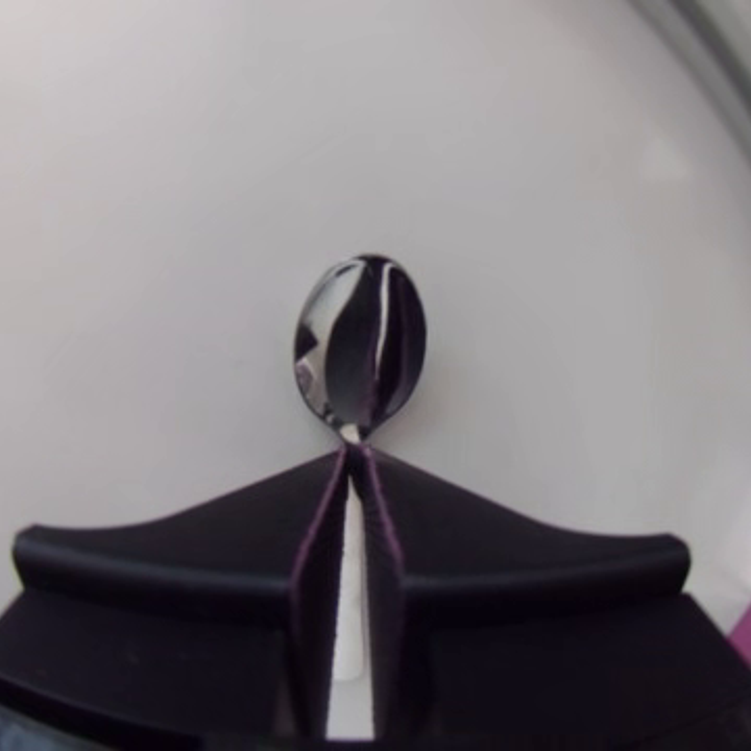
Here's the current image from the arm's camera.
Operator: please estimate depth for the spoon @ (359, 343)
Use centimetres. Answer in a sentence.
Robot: The spoon @ (359, 343) appears at a camera distance of 9.9 cm.
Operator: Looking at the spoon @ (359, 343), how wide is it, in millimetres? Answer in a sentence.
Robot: The width of the spoon @ (359, 343) is 28 mm.
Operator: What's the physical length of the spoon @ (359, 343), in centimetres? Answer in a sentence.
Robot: Measured end to end, the spoon @ (359, 343) is approximately 4.0 cm.
